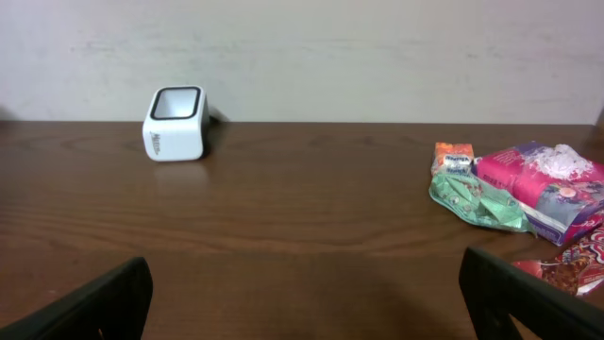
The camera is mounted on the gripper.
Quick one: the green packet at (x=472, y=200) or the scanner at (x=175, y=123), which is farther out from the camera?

the scanner

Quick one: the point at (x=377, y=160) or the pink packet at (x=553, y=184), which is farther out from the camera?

the point at (x=377, y=160)

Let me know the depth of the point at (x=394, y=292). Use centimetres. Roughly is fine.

roughly 28 centimetres

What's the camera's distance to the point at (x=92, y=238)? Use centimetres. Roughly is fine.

roughly 34 centimetres

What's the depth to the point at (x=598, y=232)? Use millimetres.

roughly 319 millimetres

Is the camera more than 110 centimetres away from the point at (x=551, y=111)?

no

